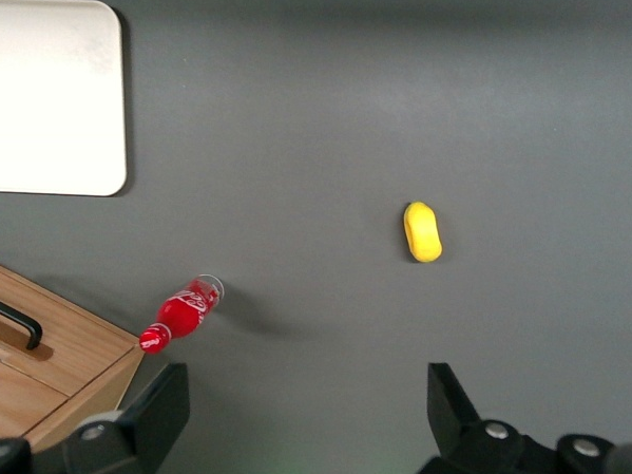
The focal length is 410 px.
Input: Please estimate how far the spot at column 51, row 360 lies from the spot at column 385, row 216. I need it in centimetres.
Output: around 48.2 centimetres
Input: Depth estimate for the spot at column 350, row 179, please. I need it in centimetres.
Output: around 58.8 centimetres
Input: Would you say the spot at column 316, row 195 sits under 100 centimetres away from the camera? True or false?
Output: true
